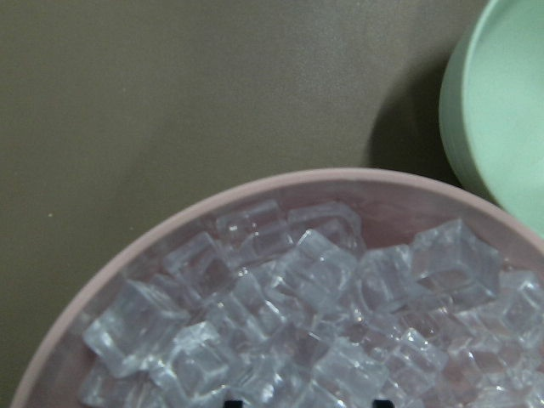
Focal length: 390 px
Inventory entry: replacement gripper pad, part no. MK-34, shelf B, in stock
<question>Which of the ice at (297, 314) and pixel (354, 84) is the camera farther from?</question>
<answer>Pixel (354, 84).</answer>
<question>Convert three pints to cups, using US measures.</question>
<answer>6 cups</answer>
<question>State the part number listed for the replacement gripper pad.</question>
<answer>The part number is MK-34.</answer>
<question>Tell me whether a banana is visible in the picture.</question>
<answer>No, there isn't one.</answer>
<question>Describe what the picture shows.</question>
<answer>A pink round container full of clear, ice-like cubes sits on a dull grey-brown surface, with part of a pale green container at the right.</answer>
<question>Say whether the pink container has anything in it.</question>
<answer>Yes, it holds many clear, cube-like pieces.</answer>
